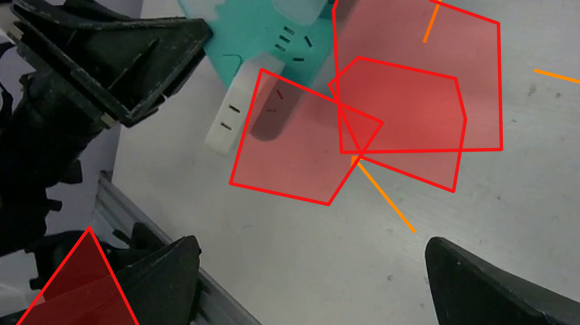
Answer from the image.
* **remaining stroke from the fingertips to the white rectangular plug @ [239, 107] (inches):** 4.4
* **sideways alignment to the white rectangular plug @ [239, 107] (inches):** left 1.7
